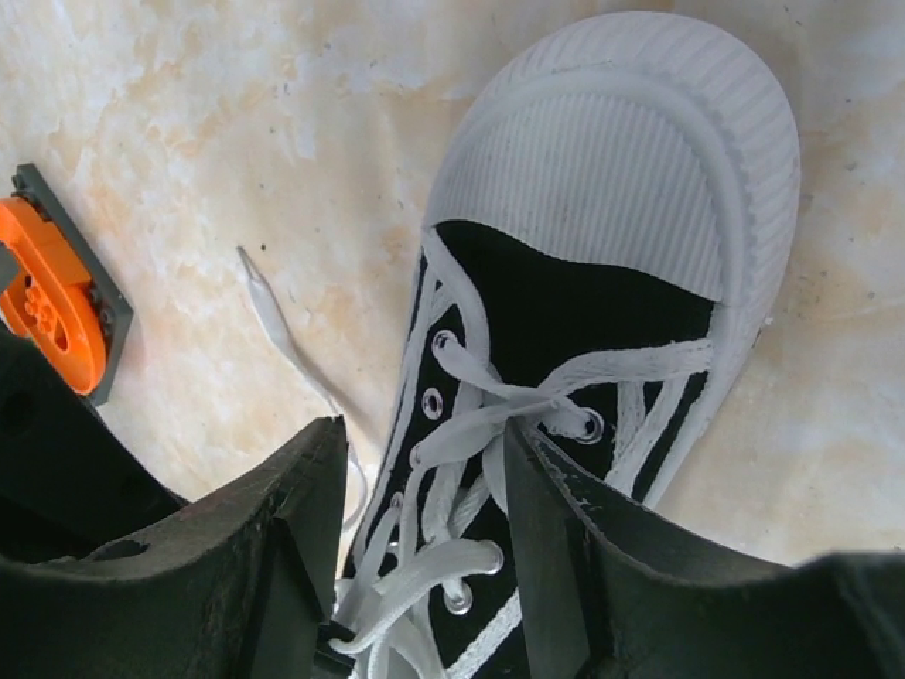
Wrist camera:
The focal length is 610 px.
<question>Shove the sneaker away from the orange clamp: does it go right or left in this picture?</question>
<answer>Right.</answer>
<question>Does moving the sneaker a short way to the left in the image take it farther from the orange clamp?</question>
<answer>No.</answer>
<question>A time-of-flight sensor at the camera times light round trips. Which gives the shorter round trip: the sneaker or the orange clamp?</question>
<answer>The sneaker.</answer>
